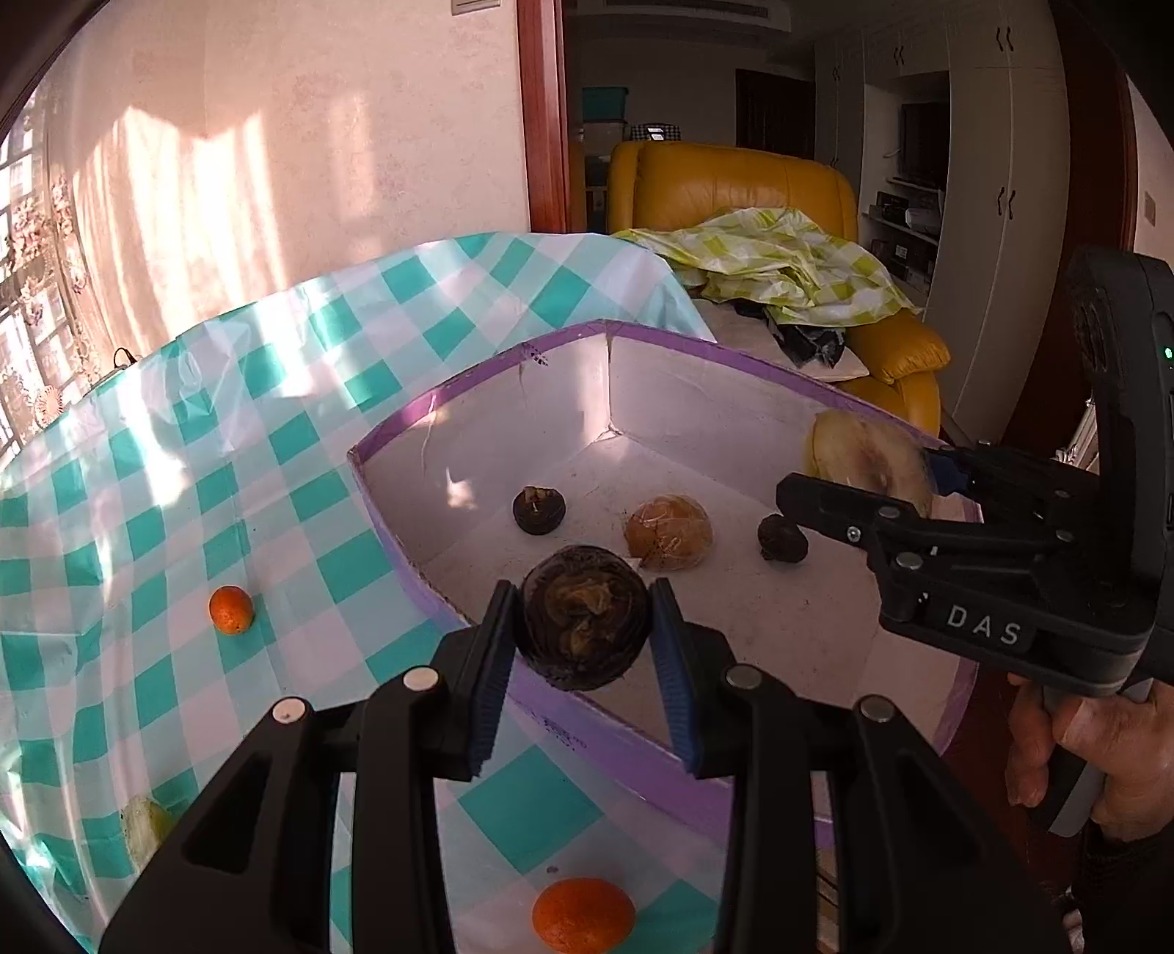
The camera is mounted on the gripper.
(1) For someone opposite the camera, to bring the dark round fruit at x=585, y=617 closer to the smaller dark fruit at x=782, y=538, should I say move it to your left or right?
Solution: Left.
(2) In standard image pixel coordinates, would the check x(the dark round fruit at x=585, y=617) < x(the smaller dark fruit at x=782, y=538) pass?
Solution: Yes.
(3) Suppose the dark round fruit at x=585, y=617 and the smaller dark fruit at x=782, y=538 traded spots. Would the dark round fruit at x=585, y=617 then be nearer the camera than the smaller dark fruit at x=782, y=538?
Solution: No.
